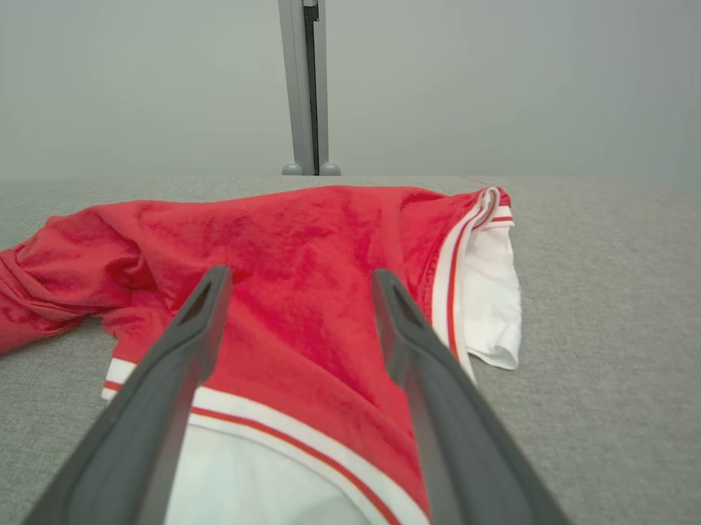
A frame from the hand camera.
**Question:** Find how much deeper the plain pale wall at x=59, y=80 is than pixel x=605, y=284 in this image. A rough figure will do.
**Answer:** The range offset of the plain pale wall at x=59, y=80 beyond pixel x=605, y=284 is 32 centimetres.

**Question:** ok so pixel x=682, y=450 and pixel x=202, y=441, which one is further away from the camera in this shot
**Answer:** From the camera's viewpoint, the farther of pixel x=682, y=450 and pixel x=202, y=441 is pixel x=682, y=450.

**Question:** What depth does the camera see pixel x=669, y=362 at? A rough figure will do.
**Answer:** The camera sees pixel x=669, y=362 at a depth of 20 centimetres.

